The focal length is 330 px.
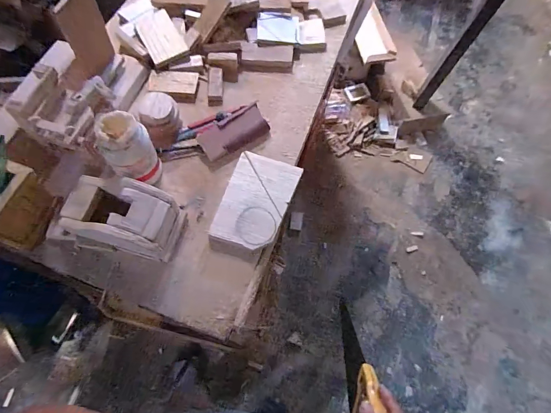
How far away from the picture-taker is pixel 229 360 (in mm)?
1302

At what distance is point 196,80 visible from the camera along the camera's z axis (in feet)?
2.194

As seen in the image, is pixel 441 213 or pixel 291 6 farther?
pixel 441 213

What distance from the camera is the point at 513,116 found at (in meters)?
1.921

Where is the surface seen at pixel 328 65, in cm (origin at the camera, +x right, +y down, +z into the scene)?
(11.2, -30.4, 72.1)

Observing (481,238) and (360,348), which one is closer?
(360,348)

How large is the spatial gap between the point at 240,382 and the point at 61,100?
115.4cm

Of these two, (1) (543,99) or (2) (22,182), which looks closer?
(2) (22,182)

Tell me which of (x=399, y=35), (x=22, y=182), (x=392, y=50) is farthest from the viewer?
(x=399, y=35)

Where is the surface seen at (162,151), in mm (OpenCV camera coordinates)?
(-210, -102, 596)

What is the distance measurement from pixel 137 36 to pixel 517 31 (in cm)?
243.9

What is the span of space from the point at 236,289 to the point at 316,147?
50.96 inches

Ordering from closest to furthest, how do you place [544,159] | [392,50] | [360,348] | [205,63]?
1. [205,63]
2. [360,348]
3. [392,50]
4. [544,159]

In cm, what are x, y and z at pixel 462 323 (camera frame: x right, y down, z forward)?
(78.7, 49.4, 145.3)

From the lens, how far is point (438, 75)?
1536 mm

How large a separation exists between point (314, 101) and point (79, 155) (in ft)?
1.551

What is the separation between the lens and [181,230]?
548 mm

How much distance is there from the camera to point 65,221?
0.486m

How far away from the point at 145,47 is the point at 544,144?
6.607 feet

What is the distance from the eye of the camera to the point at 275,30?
27.90 inches

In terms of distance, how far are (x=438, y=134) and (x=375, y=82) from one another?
416 millimetres

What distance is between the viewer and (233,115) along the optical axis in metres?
0.629

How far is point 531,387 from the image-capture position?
1378mm
